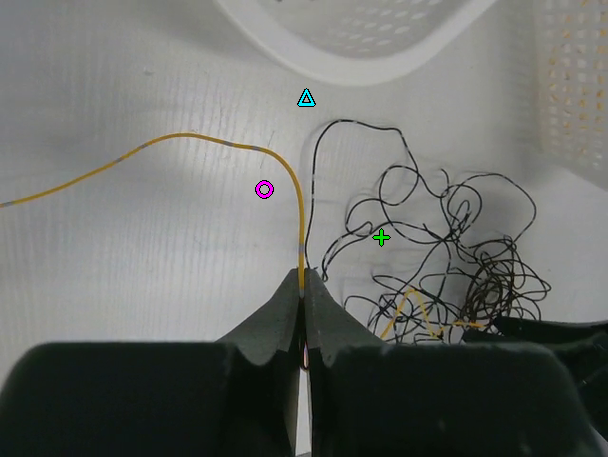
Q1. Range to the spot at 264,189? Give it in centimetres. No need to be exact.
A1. 24 centimetres

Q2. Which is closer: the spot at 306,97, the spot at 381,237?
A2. the spot at 306,97

